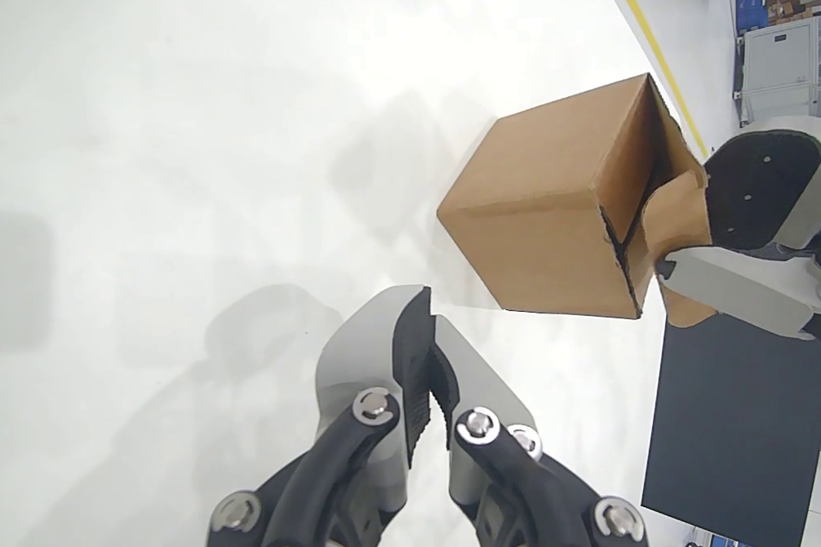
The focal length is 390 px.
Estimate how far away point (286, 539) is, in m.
0.060
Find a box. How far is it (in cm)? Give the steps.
Pixel: (542, 208)
Endpoints: (476, 270), (688, 149)
Span in the image = sqrt((688 - 476)**2 + (270 - 149)**2) = 244 px
Actual span ~ 10.5 cm
Depth = focal length * actual span / span in the image = 390 * 10.5 / 244 = 16.8 cm
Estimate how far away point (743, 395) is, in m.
0.884
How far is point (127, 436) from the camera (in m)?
0.109
